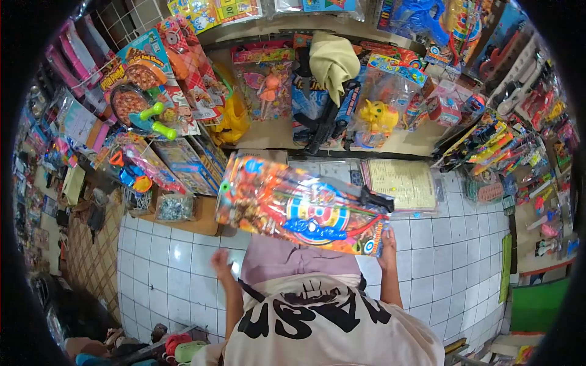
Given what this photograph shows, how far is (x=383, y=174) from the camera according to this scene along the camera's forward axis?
1.118 meters

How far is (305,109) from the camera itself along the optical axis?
70.0 cm

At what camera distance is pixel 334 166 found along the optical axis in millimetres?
1208

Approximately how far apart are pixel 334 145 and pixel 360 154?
254 mm

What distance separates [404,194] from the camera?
3.499ft

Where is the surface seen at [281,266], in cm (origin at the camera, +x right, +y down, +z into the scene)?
(-4.5, 21.0, 47.5)

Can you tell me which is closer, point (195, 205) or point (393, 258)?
point (393, 258)

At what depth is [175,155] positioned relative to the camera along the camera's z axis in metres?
0.546

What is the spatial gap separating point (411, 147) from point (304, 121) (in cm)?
70.9

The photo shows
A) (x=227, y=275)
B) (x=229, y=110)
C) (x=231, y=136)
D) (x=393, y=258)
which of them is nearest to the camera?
(x=227, y=275)

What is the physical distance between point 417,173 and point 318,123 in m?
0.857

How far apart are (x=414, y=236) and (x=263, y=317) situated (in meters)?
1.132

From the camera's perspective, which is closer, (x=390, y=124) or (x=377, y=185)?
(x=390, y=124)

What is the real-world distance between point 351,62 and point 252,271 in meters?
0.605

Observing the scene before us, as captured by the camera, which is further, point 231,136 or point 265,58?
point 231,136

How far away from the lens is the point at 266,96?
613mm

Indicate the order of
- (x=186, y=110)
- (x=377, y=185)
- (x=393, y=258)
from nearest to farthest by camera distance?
(x=186, y=110) < (x=393, y=258) < (x=377, y=185)

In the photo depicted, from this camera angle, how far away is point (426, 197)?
1060 mm

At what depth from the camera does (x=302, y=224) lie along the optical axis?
44.7 cm

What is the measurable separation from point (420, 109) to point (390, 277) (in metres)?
0.710

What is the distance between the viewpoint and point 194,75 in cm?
27.5

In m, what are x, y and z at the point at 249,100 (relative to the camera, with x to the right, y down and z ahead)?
(-0.188, -0.340, 0.650)

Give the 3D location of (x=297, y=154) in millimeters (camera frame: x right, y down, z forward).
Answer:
(-1, -221, 1181)
